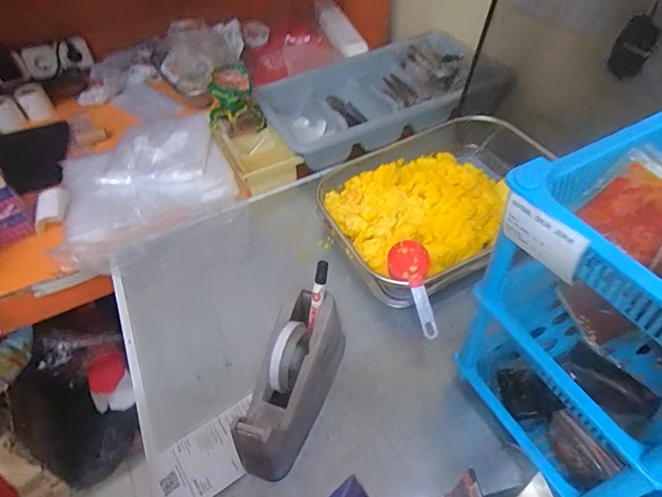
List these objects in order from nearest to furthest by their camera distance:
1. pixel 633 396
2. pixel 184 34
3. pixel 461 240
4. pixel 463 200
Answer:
1. pixel 633 396
2. pixel 461 240
3. pixel 463 200
4. pixel 184 34

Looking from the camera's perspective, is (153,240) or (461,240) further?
(153,240)

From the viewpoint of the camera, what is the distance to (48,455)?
3.854 feet

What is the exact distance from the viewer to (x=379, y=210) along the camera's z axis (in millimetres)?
690

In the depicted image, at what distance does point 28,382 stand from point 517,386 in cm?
123.1

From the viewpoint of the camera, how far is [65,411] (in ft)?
3.918

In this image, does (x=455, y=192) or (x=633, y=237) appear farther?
(x=455, y=192)

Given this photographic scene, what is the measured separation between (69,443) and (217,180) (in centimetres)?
92.0

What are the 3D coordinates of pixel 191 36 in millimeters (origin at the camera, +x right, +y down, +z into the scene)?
(-298, -453, 921)

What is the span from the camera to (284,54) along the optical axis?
1.097 metres

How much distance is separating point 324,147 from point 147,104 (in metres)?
0.560

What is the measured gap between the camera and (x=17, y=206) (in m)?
0.772

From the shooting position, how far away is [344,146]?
0.801m

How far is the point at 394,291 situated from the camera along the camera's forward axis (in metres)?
0.578

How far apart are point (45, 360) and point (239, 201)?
81.3 centimetres

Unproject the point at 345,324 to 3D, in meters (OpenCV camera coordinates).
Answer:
(0.021, 0.108, 0.611)

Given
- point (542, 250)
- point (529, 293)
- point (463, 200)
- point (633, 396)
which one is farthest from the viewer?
point (463, 200)

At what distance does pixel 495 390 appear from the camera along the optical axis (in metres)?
0.521

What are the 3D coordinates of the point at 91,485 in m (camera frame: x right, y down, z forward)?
(-0.656, 0.648, 1.180)

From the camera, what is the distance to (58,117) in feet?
3.303

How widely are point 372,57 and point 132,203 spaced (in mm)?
593

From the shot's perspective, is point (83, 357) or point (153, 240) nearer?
point (153, 240)

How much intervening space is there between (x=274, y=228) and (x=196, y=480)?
1.346ft
